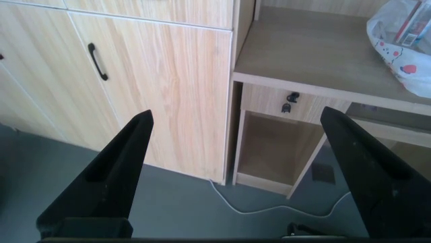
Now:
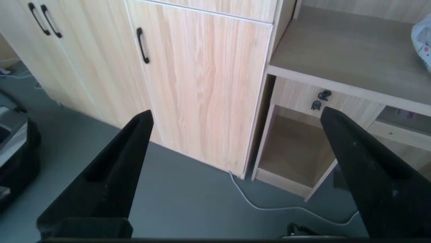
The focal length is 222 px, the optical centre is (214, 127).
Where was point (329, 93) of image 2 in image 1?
[297, 95]
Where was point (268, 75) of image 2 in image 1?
[234, 82]
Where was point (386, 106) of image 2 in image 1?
[352, 103]
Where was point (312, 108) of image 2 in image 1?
[283, 111]
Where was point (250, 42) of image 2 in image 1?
[211, 50]
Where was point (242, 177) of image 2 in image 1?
[223, 184]
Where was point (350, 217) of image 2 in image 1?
[331, 208]
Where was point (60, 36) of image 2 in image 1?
[2, 58]
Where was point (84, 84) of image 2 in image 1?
[39, 106]
